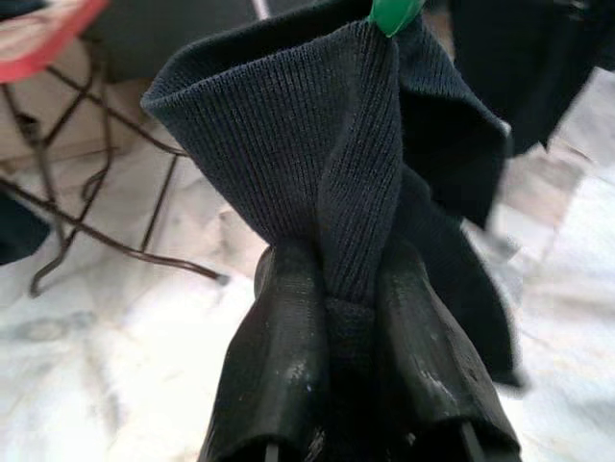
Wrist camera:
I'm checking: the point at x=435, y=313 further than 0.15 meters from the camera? No
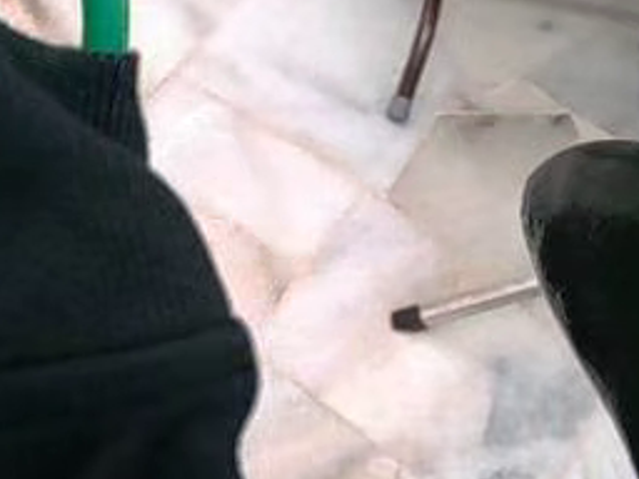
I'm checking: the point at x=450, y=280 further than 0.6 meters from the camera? Yes
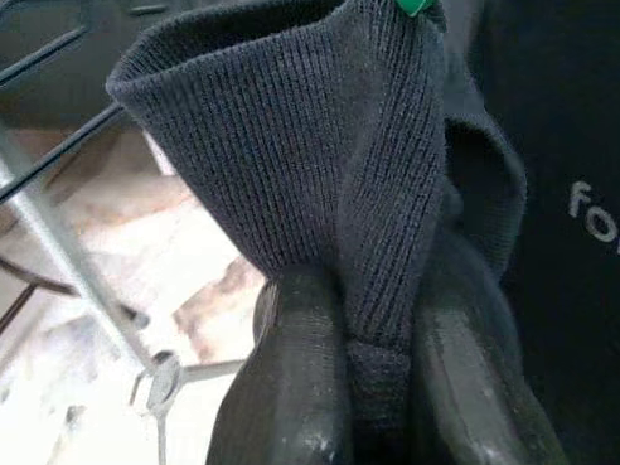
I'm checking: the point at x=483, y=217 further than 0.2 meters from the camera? No
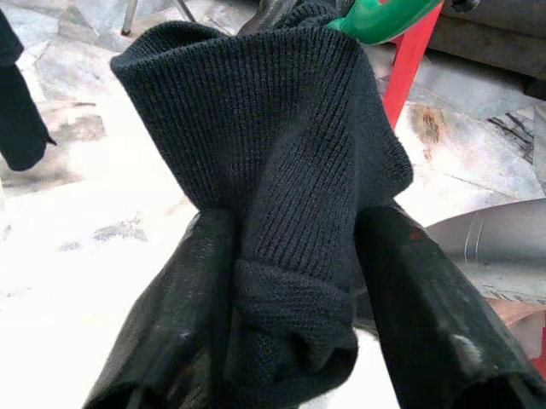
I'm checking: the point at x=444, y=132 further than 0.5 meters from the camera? Yes
